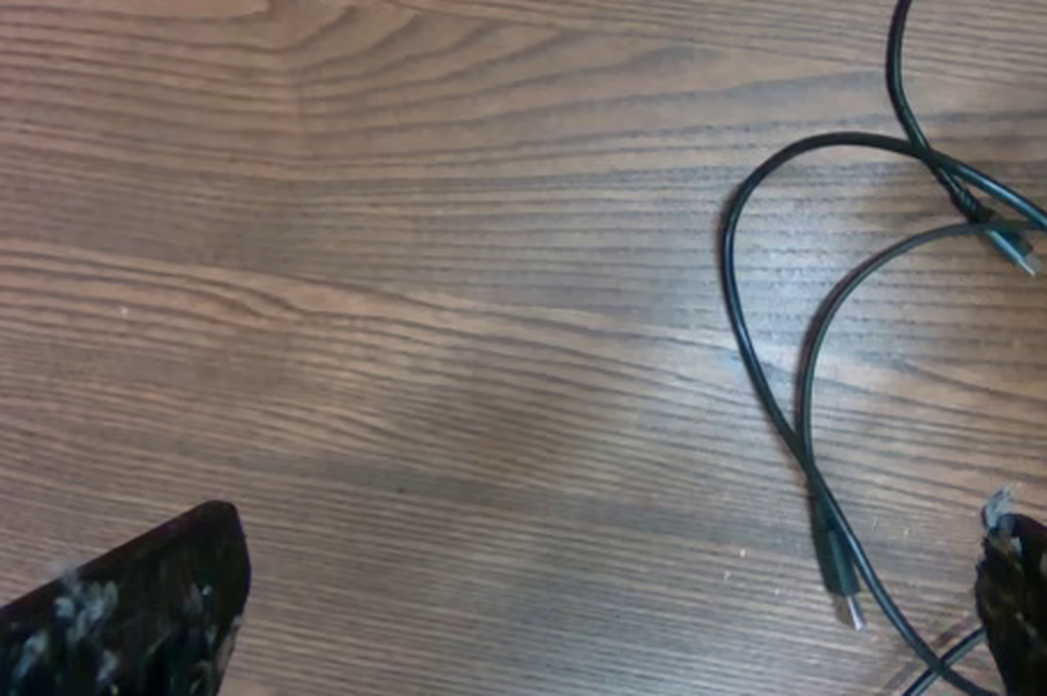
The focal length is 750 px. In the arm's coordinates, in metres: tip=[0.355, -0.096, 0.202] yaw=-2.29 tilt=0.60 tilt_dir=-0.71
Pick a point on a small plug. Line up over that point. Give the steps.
Small plug: at (838, 570)
Spot straight below the gripper: (619, 440)
Error right in the picture ≈ 0.087 m
Error up in the picture ≈ -0.049 m
Picture right, in the arm's axes = (cos(yaw), sin(yaw)) = (cos(-2.29), sin(-2.29)) = (-0.659, -0.752)
Picture up, in the arm's axes = (-sin(yaw), cos(yaw)) = (0.752, -0.659)
Move = error right * picture right + error up * picture up = 0.087 * (-0.659, -0.752) + (-0.049) * (0.752, -0.659) = (-0.094, -0.033) m
Goal = tip + move = (0.355, -0.096) + (-0.094, -0.033) = (0.261, -0.129) m
Length of the move = sqrt((-0.094)^2 + (-0.033)^2) = 0.100 m
Lined up before the move (within 0.02 m)? 0.100 >= 0.02, so no
